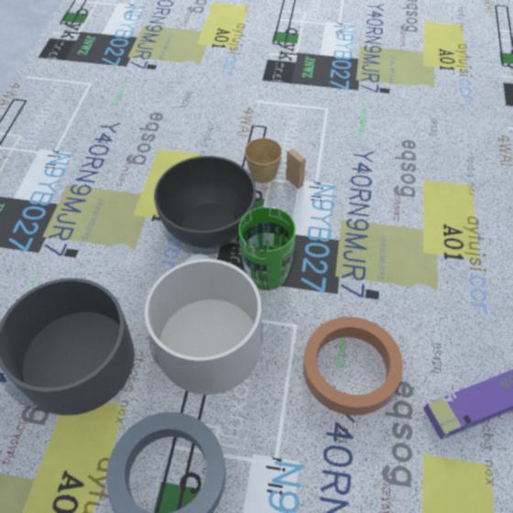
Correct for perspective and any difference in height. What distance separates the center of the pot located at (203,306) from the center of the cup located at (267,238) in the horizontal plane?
113 mm
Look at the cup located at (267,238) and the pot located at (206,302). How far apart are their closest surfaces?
26 mm
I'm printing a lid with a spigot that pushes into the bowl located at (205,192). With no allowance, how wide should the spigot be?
114 mm
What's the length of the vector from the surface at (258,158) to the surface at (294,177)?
61 mm
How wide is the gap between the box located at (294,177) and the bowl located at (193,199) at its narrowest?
67 mm
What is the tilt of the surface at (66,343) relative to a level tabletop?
0°
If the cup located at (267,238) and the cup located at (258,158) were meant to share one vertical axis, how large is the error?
162 mm
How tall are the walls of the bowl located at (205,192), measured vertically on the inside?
59 mm
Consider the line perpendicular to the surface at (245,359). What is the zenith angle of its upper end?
90°
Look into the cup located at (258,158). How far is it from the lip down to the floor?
35 mm
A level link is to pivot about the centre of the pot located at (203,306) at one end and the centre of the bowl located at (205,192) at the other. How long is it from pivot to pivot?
167 mm
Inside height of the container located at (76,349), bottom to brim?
64 mm
